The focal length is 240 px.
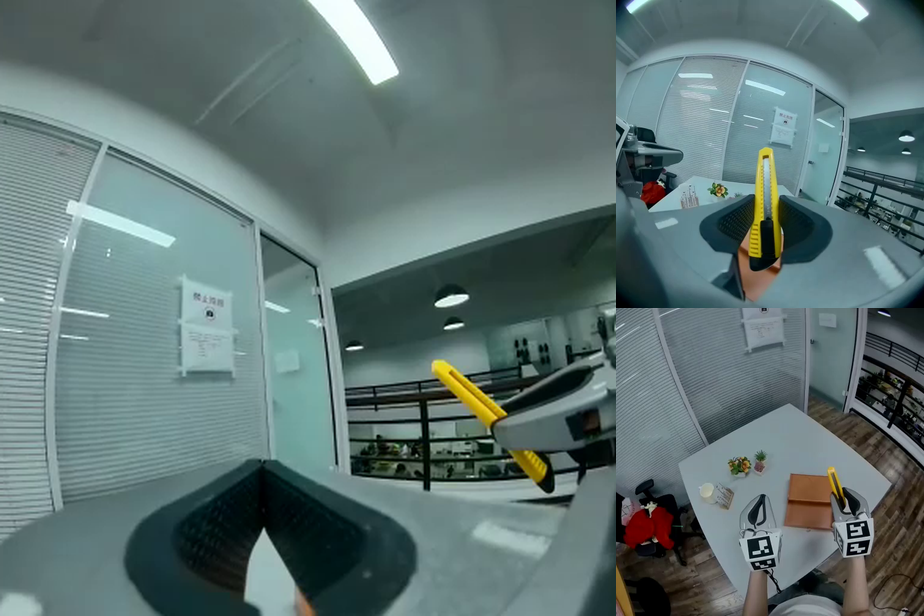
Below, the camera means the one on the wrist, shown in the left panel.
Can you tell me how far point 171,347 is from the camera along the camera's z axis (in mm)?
905

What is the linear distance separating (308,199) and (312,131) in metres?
0.719

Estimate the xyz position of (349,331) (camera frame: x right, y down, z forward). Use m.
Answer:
(1.051, 0.590, 6.141)

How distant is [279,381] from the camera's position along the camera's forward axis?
60.97 inches

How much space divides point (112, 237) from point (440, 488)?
2785 mm

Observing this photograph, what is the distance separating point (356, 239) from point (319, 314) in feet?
2.839

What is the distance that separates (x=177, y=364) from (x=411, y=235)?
7.117 feet

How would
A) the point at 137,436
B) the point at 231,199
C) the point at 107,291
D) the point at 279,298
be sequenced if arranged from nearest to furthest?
the point at 137,436 → the point at 107,291 → the point at 231,199 → the point at 279,298

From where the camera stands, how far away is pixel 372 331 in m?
5.944

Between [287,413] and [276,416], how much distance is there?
13.3 cm

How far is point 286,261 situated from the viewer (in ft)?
6.659

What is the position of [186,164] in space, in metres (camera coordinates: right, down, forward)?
(-0.714, -0.937, 1.291)

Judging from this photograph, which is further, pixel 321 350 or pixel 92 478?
pixel 321 350

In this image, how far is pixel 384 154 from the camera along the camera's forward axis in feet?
8.013

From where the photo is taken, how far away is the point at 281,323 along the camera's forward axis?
68.85 inches

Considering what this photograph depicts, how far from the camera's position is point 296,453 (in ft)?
4.982

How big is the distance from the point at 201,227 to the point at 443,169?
2.259m

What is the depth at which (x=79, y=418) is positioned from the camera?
0.515 m

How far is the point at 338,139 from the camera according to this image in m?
2.317

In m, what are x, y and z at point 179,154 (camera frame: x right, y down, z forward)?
(-0.755, -0.999, 1.257)

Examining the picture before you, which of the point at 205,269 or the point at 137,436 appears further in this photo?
the point at 205,269

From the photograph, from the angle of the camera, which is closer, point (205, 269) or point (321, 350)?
point (205, 269)

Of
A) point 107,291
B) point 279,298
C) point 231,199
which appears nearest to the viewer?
point 107,291
